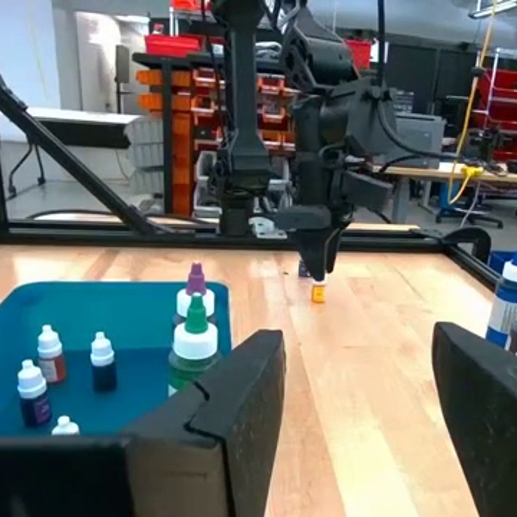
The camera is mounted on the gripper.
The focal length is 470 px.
If I want to set a napkin beside the bottle at 30,381 on the side facing the green cap at 196,316, which side of the bottle at 30,381 is that in the image, left or right? Answer: Right.
If you sort the bottle at 30,381 and the green cap at 196,316 by x ascending, which is at index 0, the green cap at 196,316 or the bottle at 30,381? Answer: The bottle.
